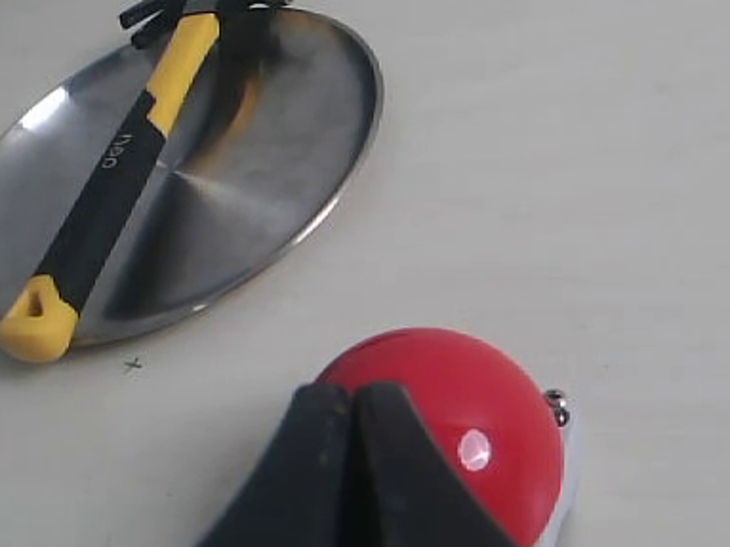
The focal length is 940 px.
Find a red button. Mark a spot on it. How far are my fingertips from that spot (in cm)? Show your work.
Where the fingertips would meet: at (357, 456), depth ≈ 12.0 cm
Red button: at (475, 427), depth ≈ 29.6 cm
Ahead = object depth − fingertip depth = 29.6 − 12.0 = 17.6 cm
Right of the fingertips ≈ 3.9 cm
Down from the fingertips ≈ 4.0 cm
Straight-line distance = √(ahead² + right² + down²) = √(17.6² + 3.9² + 4.0²) = 18.5 cm
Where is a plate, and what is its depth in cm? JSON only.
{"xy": [252, 153], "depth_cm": 50.8}
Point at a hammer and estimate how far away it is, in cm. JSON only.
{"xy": [130, 153], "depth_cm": 47.0}
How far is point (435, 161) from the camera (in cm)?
45.7
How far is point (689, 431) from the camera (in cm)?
32.2
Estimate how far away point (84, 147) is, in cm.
56.1
